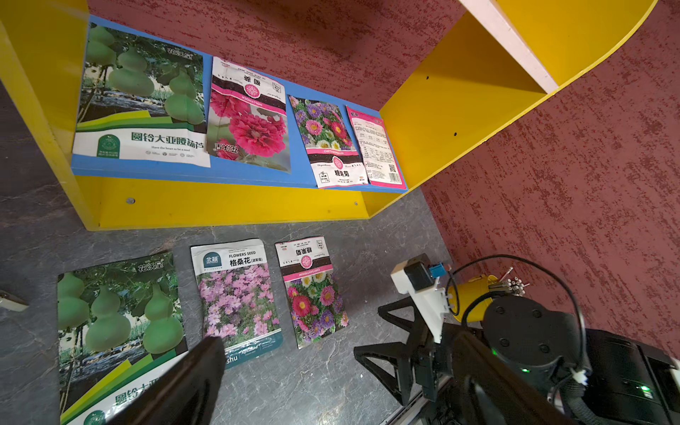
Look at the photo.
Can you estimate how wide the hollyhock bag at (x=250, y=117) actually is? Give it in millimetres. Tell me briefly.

The hollyhock bag at (x=250, y=117) measures 111 millimetres across.

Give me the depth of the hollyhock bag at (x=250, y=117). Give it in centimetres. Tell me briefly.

The camera sees the hollyhock bag at (x=250, y=117) at a depth of 34.6 centimetres.

